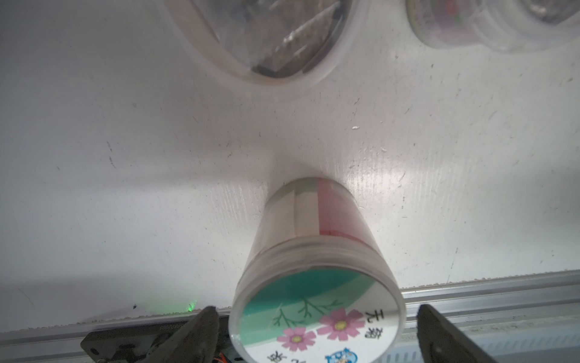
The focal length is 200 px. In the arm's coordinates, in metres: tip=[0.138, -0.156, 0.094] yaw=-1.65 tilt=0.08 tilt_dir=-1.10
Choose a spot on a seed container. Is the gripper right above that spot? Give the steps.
Seed container: at (316, 283)
Spot straight below the gripper: (306, 308)
Offset right in the picture ~ 0.004 m
Offset up in the picture ~ 0.020 m
Picture right, in the arm's axes = (cos(yaw), sin(yaw)) = (cos(-1.65), sin(-1.65)) = (-0.079, -0.997)
Picture up, in the arm's axes = (-sin(yaw), cos(yaw)) = (0.997, -0.079)
Move = offset right * picture right + offset up * picture up = 0.004 * (-0.079, -0.997) + 0.020 * (0.997, -0.079) = (0.020, -0.006) m
Target = tip + move = (0.138, -0.156) + (0.020, -0.006) = (0.158, -0.162) m
Length of the move = sqrt(0.020**2 + (-0.006)**2) = 0.021 m
Lined up (within 0.02 m)? 0.021 >= 0.02, so no
